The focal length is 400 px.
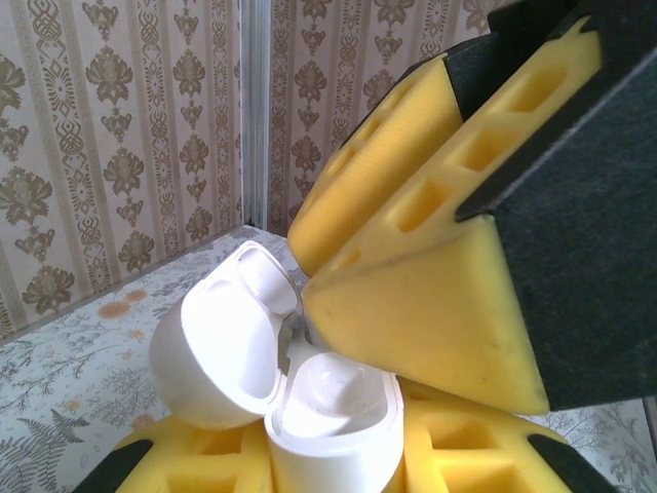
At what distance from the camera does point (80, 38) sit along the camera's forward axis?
0.50 metres

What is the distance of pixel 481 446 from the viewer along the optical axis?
63 mm

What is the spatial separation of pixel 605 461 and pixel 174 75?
0.76m

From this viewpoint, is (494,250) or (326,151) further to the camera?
(326,151)

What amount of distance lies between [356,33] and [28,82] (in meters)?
0.47

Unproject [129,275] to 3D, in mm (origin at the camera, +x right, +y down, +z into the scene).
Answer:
(-339, 48, 666)

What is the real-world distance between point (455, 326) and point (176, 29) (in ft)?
2.30

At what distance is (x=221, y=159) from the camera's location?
78.0 centimetres

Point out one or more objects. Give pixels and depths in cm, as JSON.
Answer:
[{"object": "charging case", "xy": [334, 437], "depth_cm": 5.4}, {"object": "metal corner post", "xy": [254, 114], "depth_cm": 79.1}]

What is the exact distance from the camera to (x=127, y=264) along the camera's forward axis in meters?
0.66

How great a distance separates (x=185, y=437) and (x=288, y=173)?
791mm

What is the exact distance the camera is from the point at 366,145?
0.328 ft

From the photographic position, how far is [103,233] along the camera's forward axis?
601 millimetres

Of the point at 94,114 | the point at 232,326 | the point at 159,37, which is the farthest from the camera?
the point at 159,37

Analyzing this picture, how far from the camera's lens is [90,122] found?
0.54 meters

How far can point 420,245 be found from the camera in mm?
53

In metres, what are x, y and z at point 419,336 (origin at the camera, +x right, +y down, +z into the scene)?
(0.013, 0.013, 0.060)

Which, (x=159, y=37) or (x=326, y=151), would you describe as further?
(x=326, y=151)
